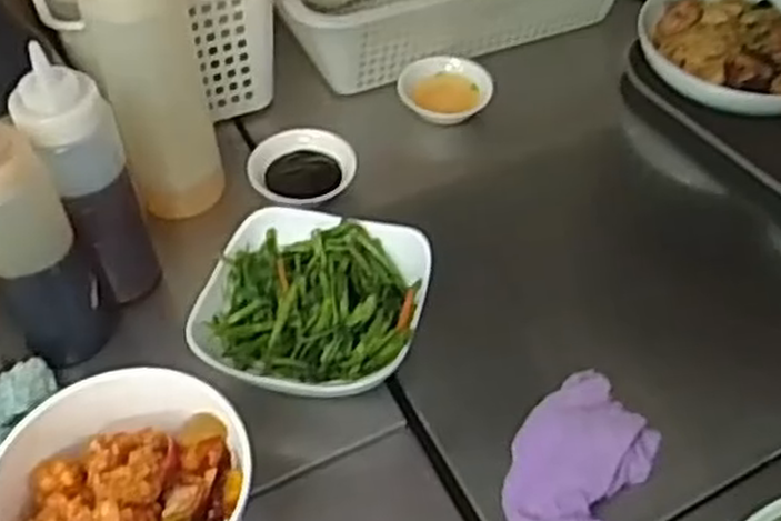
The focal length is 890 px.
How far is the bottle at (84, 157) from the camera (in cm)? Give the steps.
Edges: (29, 54), (159, 282)
Real size ≈ 17.9 cm
Size in pixels = √((159 - 29)² + (282 - 54)²) = 262 px
Depth = focal length × real size / size in pixels = 890 × 17.9 / 262 = 60.8 cm
